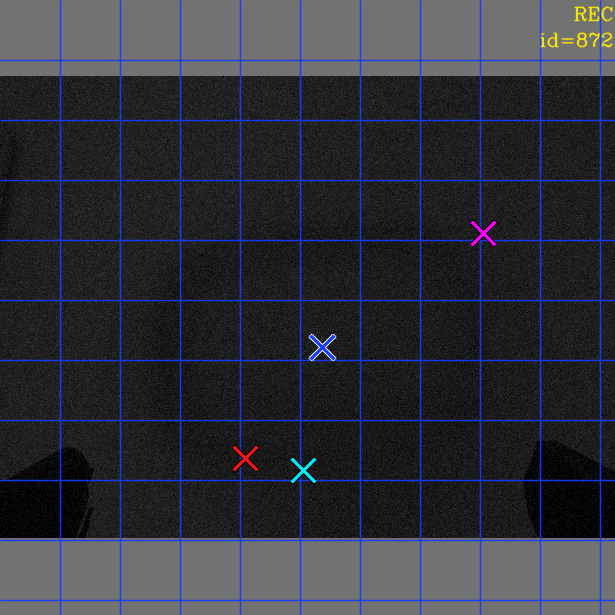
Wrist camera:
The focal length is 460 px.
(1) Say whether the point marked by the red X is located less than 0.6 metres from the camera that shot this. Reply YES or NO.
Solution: YES
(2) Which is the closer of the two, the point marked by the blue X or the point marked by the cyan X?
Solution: point marked by the cyan X
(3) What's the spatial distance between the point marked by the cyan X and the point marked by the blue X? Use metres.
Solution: 0.077
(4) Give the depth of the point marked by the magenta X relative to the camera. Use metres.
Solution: 0.297
